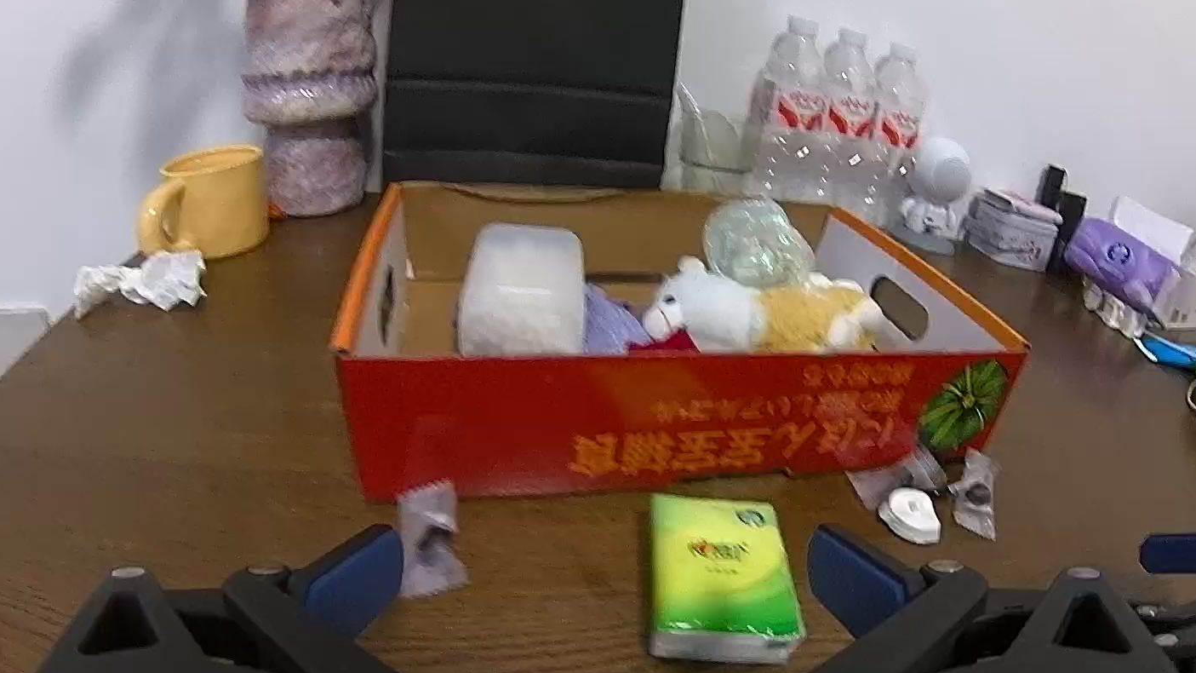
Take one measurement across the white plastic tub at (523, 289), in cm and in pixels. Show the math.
Real size ≈ 6.5 cm
Edge pixels: (461, 288), (584, 292)
Size in the image = sqrt((584 - 461)^2 + (292 - 288)^2) = 123 px
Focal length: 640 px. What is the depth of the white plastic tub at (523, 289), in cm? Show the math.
Depth = focal length * real size / size in the image = 640 * 6.5 / 123 = 33.8 cm
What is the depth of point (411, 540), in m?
0.23
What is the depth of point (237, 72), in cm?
55.0
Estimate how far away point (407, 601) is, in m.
0.21
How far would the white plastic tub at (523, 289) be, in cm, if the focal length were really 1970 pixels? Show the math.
Depth = focal length * real size / size in the image = 1970 * 6.5 / 123 = 104.1 cm
